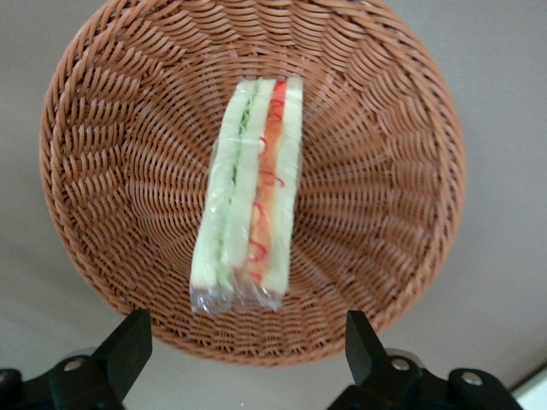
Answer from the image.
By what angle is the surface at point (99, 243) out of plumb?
28 degrees.
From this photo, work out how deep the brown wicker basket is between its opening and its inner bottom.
4 cm.
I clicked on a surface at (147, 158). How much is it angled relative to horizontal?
9 degrees.
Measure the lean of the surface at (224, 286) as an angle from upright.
69 degrees.
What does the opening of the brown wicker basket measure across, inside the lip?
28 cm.
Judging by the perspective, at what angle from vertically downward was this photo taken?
22 degrees.
